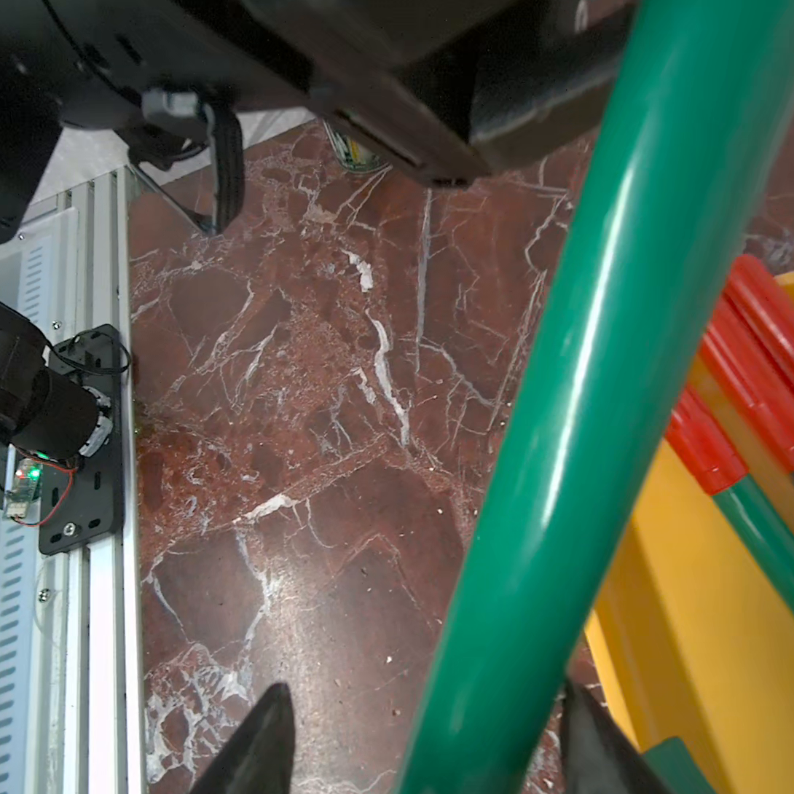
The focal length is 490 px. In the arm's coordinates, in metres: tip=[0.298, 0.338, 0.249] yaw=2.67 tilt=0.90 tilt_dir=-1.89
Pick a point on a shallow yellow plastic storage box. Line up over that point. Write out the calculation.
Shallow yellow plastic storage box: at (713, 673)
Spot straight below the gripper: (426, 703)
Offset right in the image ≈ 0.124 m
Offset up in the image ≈ 0.003 m
Image right, in the arm's axes = (cos(yaw), sin(yaw)) = (cos(2.67), sin(2.67)) = (-0.891, 0.454)
Image up, in the arm's axes = (-sin(yaw), cos(yaw)) = (-0.454, -0.891)
Move = offset right × image right + offset up × image up = 0.124 × (-0.891, 0.454) + 0.003 × (-0.454, -0.891) = (-0.112, 0.054) m
New position = tip + move = (0.298, 0.338) + (-0.112, 0.054) = (0.186, 0.392) m
Distance to move = √((-0.112)² + 0.054²) = 0.124 m
Lined up already (within 0.02 m)? 0.124 ≥ 0.02, so no
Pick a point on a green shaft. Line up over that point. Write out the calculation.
Green shaft: at (723, 42)
Spot straight below the gripper: (426, 703)
Offset right in the image ≈ 0.048 m
Offset up in the image ≈ 0.069 m
Image right, in the arm's axes = (cos(yaw), sin(yaw)) = (cos(2.67), sin(2.67)) = (-0.891, 0.454)
Image up, in the arm's axes = (-sin(yaw), cos(yaw)) = (-0.454, -0.891)
Move = offset right × image right + offset up × image up = 0.048 × (-0.891, 0.454) + 0.069 × (-0.454, -0.891) = (-0.074, -0.040) m
New position = tip + move = (0.298, 0.338) + (-0.074, -0.040) = (0.224, 0.298) m
Distance to move = √((-0.074)² + (-0.040)²) = 0.084 m
Lined up already (within 0.02 m)? 0.084 ≥ 0.02, so no
